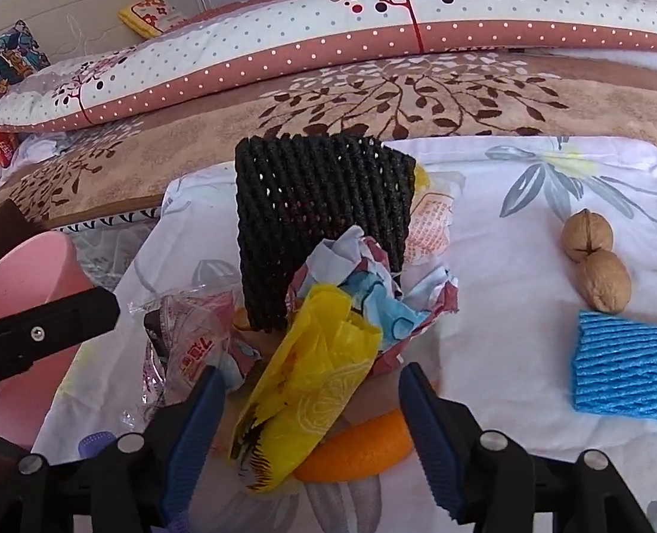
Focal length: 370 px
| the spot at <87, 483> z-depth | 2 inches |
| the spot at <223, 53> camera distance | 19 inches |
| the spot at <96, 206> camera range | 16 inches |
| Distance (the spot at <56, 54>, the spot at <96, 206>) | 42 inches |
| point-to-point distance the spot at <267, 430>–the spot at <87, 483> | 3 inches |
| farther from viewpoint the spot at <267, 430> vs the spot at <556, 486> | the spot at <267, 430> |
| nearer to lens (the spot at <127, 259> / the spot at <56, 54>) | the spot at <127, 259> |
| the spot at <223, 53> / the spot at <127, 259> distance | 14 inches |
